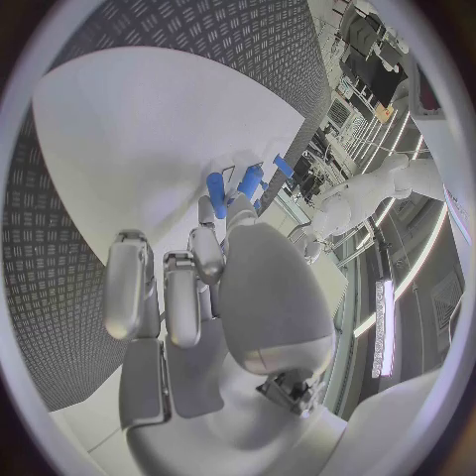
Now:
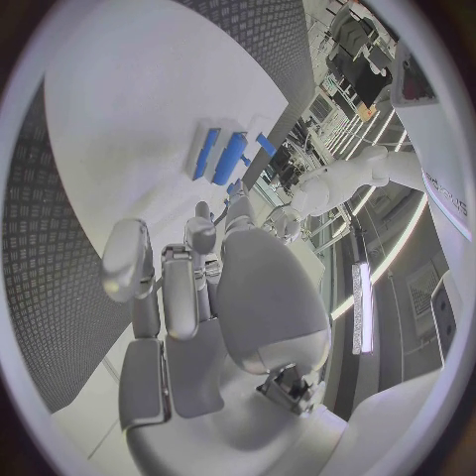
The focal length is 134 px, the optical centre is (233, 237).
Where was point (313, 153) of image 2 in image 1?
[334, 163]
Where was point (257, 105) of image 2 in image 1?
[272, 130]
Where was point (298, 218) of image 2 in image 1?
[320, 239]
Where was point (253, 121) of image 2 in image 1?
[269, 146]
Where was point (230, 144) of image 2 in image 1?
[245, 178]
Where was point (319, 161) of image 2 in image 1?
[340, 171]
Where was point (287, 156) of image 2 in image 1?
[307, 165]
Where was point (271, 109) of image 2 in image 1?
[287, 129]
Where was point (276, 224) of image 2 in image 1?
[296, 244]
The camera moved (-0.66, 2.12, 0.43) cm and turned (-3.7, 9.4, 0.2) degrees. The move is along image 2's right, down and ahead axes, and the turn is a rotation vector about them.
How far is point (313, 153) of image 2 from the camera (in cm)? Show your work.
In image 1: (334, 163)
Lens distortion: too large to triangulate
Estimated depth ≈ 64.1 cm
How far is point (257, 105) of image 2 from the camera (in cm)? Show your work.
In image 1: (272, 130)
Lens distortion: too large to triangulate
Estimated depth ≈ 15.6 cm
